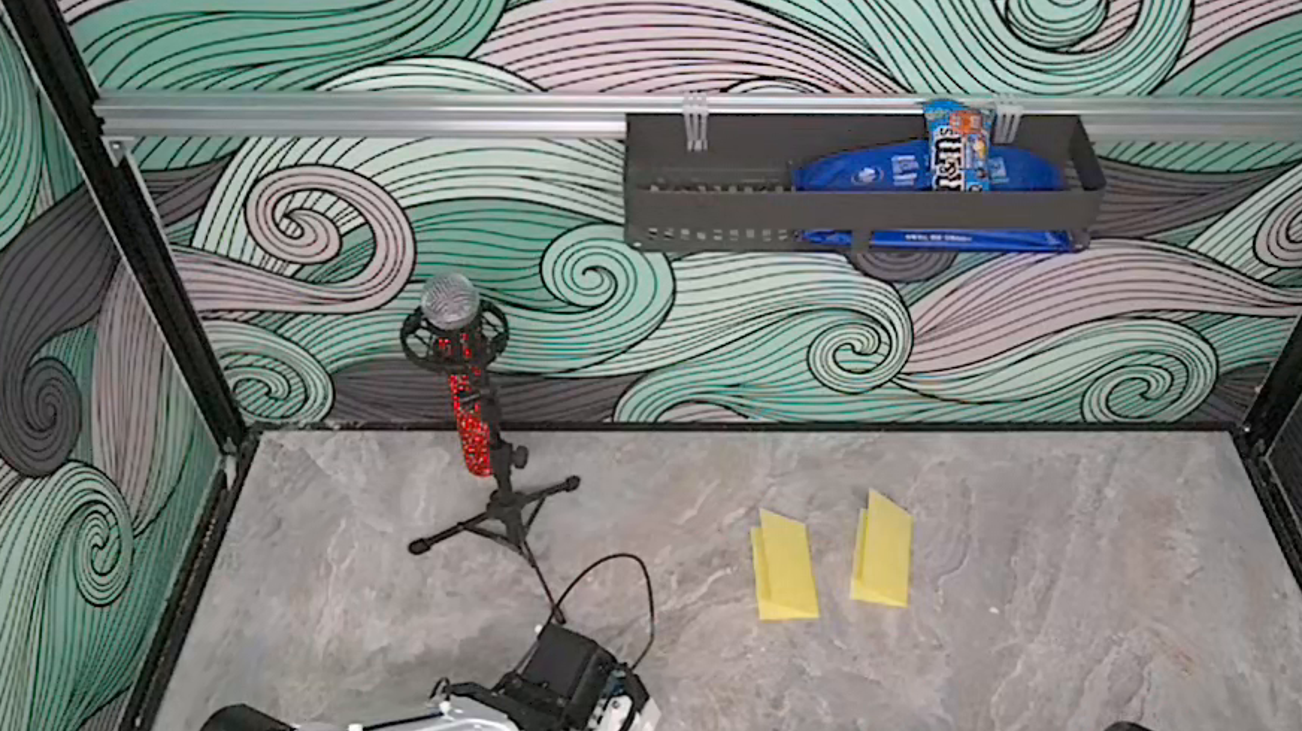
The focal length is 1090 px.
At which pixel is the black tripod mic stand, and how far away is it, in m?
(468, 334), 0.979 m
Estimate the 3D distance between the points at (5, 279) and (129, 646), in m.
0.374
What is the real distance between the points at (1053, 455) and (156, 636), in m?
0.979
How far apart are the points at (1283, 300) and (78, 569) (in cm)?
122.3
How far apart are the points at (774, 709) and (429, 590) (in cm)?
37.0
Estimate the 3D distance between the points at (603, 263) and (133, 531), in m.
0.545
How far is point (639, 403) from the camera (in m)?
1.260
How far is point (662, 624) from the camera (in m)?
1.071
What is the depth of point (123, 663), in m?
1.059
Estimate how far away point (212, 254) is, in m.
1.108
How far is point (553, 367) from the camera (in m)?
1.217
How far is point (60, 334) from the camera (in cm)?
96.2
